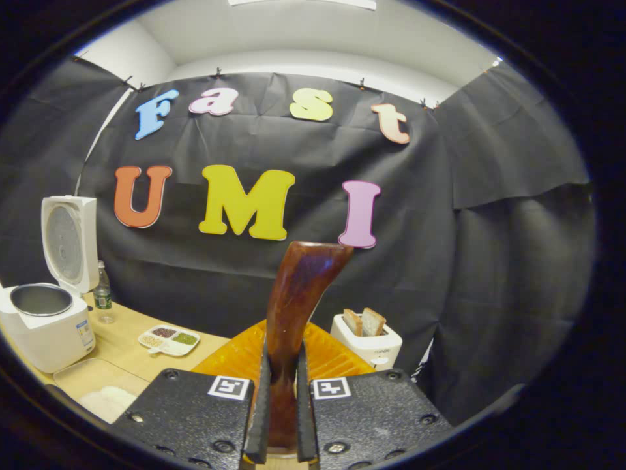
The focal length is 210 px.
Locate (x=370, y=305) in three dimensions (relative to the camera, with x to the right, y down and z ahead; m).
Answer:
(0.247, 0.324, 0.807)

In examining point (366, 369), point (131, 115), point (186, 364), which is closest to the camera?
point (366, 369)

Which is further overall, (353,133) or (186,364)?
(353,133)

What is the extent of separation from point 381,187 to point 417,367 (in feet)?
3.357

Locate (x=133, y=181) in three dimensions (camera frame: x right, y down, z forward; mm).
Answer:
(-750, -273, 623)

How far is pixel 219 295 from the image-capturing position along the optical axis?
0.744 metres

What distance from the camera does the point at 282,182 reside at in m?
0.800

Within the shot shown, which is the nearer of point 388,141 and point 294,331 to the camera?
point 294,331

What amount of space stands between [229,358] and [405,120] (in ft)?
4.062

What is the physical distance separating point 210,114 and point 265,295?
0.943 meters

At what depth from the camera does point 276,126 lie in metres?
0.803

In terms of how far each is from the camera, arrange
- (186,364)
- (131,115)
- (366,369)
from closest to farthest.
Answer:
(366,369), (186,364), (131,115)

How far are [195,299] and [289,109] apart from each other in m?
1.043

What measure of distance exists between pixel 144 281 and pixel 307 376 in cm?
93.3

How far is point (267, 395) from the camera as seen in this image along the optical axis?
0.058 meters

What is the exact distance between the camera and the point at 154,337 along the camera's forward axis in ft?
1.301

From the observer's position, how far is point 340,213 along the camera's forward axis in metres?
0.823

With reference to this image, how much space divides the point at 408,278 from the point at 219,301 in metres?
0.789

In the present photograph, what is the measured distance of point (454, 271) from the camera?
77.9 cm

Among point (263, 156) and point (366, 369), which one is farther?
point (263, 156)

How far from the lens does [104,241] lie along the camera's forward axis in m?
0.565

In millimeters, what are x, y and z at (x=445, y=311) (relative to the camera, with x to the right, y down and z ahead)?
(618, 377, 761)

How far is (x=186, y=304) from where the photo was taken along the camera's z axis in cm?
71.2
